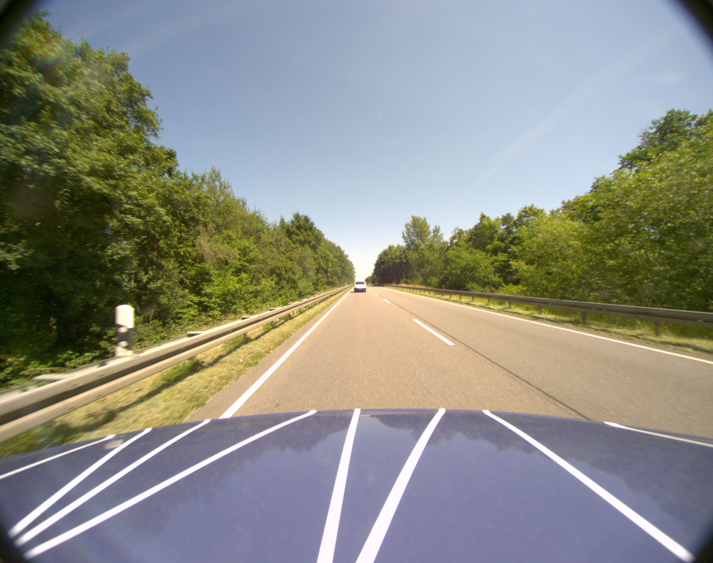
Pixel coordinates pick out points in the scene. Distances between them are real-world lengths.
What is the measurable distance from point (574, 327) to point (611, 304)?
759 centimetres

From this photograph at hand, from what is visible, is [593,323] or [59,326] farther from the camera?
[593,323]

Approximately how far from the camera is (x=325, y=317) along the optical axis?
11.8 meters

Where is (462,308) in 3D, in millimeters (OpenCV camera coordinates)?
(5866, 1363, 14030)

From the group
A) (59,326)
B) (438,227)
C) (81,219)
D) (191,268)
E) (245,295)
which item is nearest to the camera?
(81,219)

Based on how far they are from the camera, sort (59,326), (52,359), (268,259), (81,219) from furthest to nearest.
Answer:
1. (268,259)
2. (59,326)
3. (52,359)
4. (81,219)

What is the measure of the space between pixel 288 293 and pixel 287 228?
16.2 m

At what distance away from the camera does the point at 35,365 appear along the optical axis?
587 cm

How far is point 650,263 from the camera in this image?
963 cm

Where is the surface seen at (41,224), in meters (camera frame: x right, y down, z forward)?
(-7.05, -1.34, 5.58)

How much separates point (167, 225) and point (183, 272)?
6824mm

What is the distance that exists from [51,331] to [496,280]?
94.0 feet

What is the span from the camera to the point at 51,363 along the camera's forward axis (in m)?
6.23

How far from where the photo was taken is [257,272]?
1734 centimetres

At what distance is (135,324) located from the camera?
7566mm

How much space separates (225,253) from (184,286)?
258 cm

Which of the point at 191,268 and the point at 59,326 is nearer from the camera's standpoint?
the point at 59,326

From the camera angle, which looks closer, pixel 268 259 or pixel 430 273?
pixel 268 259

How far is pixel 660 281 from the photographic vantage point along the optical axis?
913 cm

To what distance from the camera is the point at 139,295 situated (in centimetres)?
820

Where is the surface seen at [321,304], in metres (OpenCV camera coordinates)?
(-2.59, 1.40, 17.71)

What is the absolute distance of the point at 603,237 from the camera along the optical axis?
10.9 m

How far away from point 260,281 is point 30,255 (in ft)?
42.9
